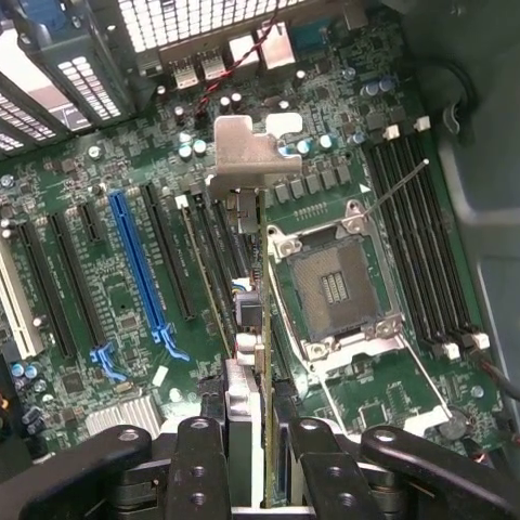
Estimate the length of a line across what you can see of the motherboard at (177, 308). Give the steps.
Real size ≈ 30.6 cm
Opposite edges: (8, 363), (453, 220)
Size in the image = √((453 - 8)² + (363 - 220)²) = 467 px
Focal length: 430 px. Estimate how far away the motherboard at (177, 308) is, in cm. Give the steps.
Distance from the camera = focal length × real size / size in the image = 430 × 30.6 / 467 = 28.2 cm
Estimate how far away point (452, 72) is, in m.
0.240
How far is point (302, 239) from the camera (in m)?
0.275
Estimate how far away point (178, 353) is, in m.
0.266
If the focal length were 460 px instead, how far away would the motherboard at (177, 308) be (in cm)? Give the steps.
Distance from the camera = focal length × real size / size in the image = 460 × 30.6 / 467 = 30.1 cm
